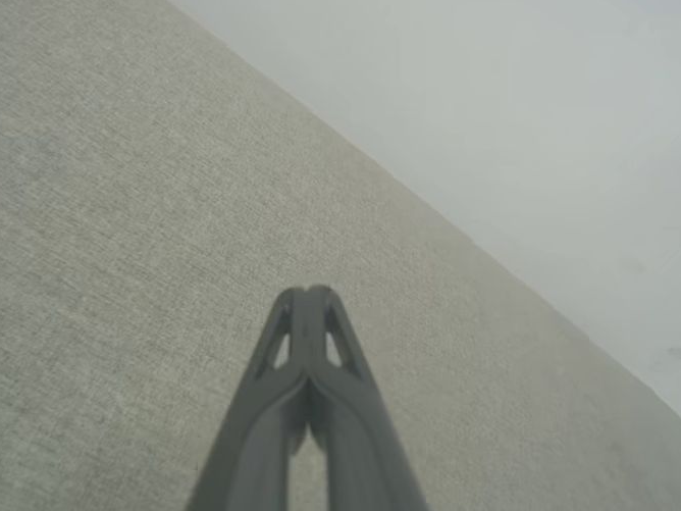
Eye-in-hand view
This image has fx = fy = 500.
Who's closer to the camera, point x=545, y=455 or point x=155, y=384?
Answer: point x=155, y=384
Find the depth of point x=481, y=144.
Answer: 0.648 metres
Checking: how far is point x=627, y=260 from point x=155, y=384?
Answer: 0.738 metres
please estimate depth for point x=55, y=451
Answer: 0.151 metres
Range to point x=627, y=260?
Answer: 0.737 metres
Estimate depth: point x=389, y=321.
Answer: 0.307 metres
